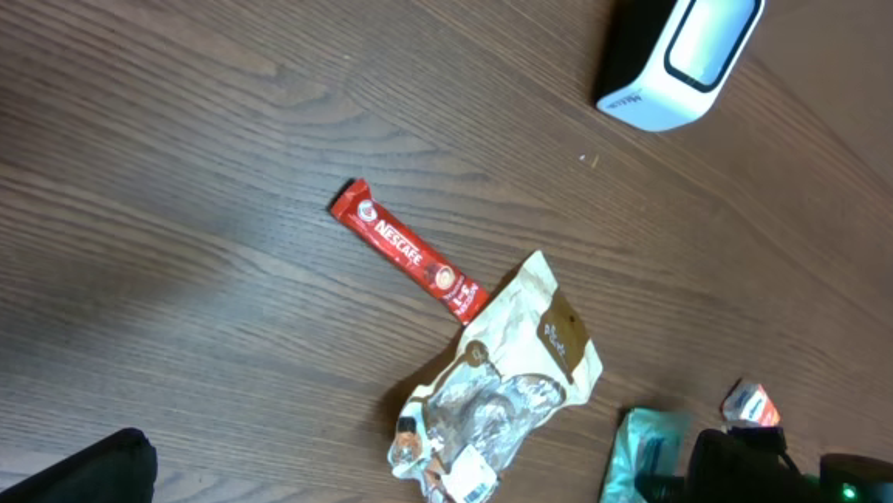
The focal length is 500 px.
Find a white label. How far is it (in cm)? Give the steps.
Pixel: (471, 479)
Endpoints: (452, 496), (485, 463)
Span in the image = √((485 − 452)² + (496 − 463)²) = 47 px
Real span ≈ 3.8 cm
Depth = focal length × real span / span in the image = 500 × 3.8 / 47 = 40.4 cm
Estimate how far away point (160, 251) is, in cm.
32.1
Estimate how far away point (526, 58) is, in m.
0.423
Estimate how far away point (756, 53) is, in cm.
55.3
